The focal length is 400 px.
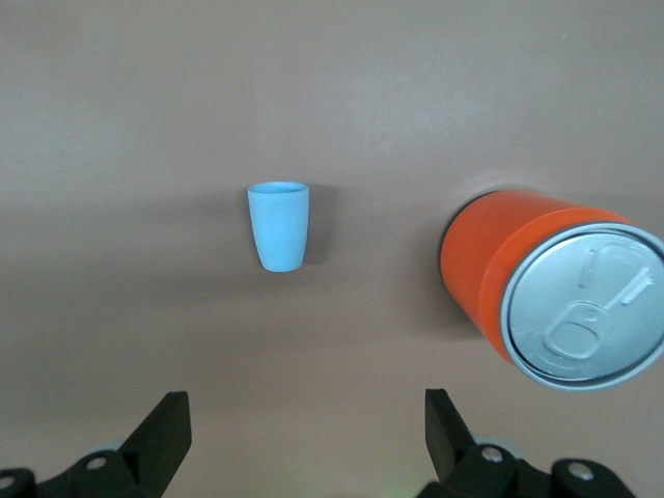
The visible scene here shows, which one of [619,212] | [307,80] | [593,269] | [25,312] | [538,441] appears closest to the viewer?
[593,269]

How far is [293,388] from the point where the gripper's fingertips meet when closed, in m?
0.475

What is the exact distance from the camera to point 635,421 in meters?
0.615

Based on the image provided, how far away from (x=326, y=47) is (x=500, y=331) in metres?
0.385

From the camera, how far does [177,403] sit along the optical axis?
0.457ft

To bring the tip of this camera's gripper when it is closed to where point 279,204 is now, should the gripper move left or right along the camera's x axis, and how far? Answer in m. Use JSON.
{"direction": "left", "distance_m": 0.055}

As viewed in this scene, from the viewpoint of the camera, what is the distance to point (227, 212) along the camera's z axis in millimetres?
548

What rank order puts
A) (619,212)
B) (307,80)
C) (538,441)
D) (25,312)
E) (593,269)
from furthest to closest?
(538,441) > (25,312) > (619,212) > (307,80) > (593,269)

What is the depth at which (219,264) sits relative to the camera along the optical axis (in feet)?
1.857

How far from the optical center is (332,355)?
0.597 m

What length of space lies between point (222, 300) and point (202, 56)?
325 millimetres

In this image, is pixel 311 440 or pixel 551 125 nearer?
pixel 551 125

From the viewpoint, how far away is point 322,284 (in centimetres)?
57.0

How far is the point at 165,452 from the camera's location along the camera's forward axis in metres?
0.128

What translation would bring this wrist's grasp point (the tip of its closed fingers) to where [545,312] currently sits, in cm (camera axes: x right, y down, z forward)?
(20.3, -0.3, 20.0)

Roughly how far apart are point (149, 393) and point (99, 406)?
0.287ft

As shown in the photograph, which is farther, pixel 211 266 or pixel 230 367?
pixel 230 367

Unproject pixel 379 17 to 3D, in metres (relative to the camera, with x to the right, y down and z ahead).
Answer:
(0.054, -0.283, 0.483)

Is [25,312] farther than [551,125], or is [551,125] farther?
[25,312]

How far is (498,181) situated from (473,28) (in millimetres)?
190

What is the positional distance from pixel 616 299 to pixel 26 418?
823 millimetres

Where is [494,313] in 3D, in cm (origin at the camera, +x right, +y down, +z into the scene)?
(15.1, 6.0, 37.8)

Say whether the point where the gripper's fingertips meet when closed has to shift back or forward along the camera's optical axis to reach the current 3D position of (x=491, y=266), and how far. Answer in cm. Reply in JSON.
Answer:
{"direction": "forward", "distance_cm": 22.7}

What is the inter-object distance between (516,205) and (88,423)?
2.304 ft

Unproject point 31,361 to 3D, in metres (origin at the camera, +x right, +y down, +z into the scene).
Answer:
(-0.463, 0.170, 0.608)

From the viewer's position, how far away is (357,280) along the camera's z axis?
0.567m

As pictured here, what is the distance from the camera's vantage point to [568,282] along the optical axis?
355mm
